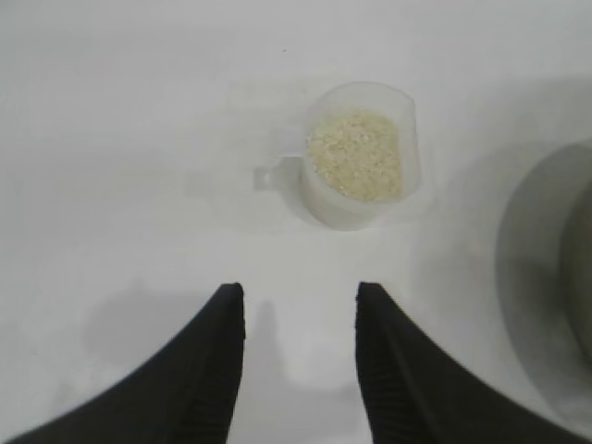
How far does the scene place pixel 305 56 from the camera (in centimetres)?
34.5

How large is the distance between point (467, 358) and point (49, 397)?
24.0cm

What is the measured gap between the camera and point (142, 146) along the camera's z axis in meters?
0.311

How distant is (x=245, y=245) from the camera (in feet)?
0.979

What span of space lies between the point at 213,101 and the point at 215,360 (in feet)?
0.869

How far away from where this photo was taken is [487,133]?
0.340 m

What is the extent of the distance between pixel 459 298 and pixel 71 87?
0.287m

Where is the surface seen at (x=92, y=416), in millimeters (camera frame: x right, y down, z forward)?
(-28, 28, 65)

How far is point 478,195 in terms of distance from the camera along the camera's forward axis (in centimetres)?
32.6

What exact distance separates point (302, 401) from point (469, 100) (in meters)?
0.236

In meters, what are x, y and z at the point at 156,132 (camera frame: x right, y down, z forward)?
(-0.095, -0.051, 0.315)

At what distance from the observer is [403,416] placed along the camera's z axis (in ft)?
0.263

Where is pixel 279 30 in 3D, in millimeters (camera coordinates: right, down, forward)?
(-16, -131, 350)

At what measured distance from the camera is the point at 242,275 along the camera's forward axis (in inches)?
11.52

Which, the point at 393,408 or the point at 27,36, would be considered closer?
the point at 393,408

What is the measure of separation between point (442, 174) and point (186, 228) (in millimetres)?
174

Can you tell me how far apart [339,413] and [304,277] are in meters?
0.081

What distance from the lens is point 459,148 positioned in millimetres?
335

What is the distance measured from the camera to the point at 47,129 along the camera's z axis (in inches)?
12.13

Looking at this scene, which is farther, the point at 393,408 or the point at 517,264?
the point at 517,264

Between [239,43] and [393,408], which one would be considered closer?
[393,408]
